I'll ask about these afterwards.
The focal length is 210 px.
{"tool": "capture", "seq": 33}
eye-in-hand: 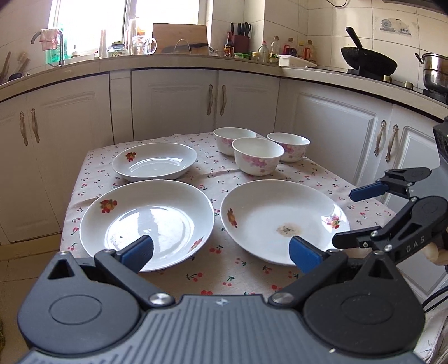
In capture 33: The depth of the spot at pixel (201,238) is 0.233 meters.
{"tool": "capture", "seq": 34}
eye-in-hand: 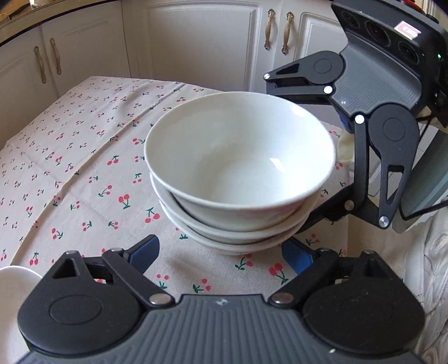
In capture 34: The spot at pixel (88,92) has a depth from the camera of 0.350 meters.
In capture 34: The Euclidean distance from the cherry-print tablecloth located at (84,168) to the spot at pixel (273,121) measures 0.215 meters.
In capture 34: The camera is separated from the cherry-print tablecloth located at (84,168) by 0.211 meters.
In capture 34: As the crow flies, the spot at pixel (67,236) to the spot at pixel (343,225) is 0.272 meters.
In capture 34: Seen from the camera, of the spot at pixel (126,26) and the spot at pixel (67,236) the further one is the spot at pixel (126,26).
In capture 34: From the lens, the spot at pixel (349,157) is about 0.178 meters away.
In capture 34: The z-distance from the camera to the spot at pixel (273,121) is 0.146 meters.
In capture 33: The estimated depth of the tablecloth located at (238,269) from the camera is 0.224 meters.
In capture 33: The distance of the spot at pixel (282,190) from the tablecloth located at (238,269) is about 0.163 meters.
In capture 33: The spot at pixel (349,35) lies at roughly 0.535 meters from the camera.
